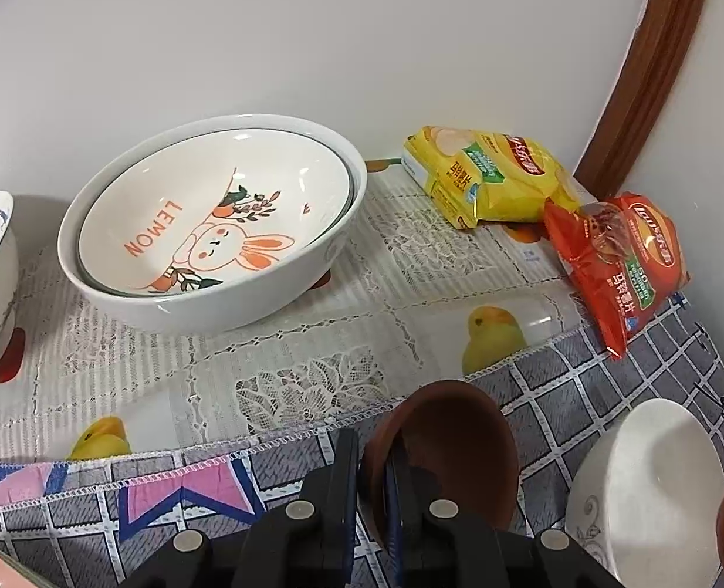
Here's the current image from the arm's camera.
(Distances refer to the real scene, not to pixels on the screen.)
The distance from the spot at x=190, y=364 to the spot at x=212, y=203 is 137 mm.
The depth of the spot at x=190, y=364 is 187 mm.
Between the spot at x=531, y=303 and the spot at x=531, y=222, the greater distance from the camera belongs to the spot at x=531, y=222.
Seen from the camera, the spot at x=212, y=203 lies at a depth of 263 mm.
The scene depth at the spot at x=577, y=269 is 233 mm.
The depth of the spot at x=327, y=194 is 236 mm.
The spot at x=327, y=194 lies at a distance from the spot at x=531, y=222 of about 206 mm.
